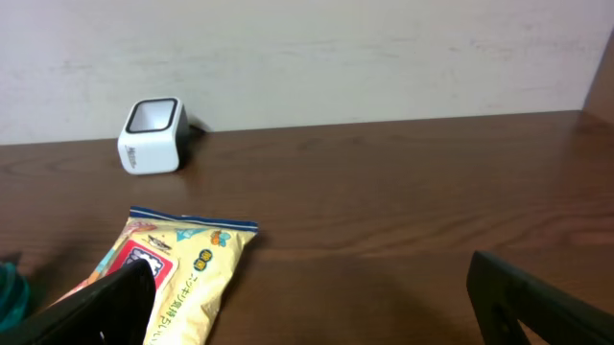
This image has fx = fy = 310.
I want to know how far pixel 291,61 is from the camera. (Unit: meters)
0.546 meters
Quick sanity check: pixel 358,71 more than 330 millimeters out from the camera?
Yep
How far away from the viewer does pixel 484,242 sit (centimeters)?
31.6 centimeters
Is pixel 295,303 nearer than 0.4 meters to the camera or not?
Yep
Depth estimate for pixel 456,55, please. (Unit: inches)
21.4 inches
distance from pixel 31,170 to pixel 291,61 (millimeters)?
482 millimeters
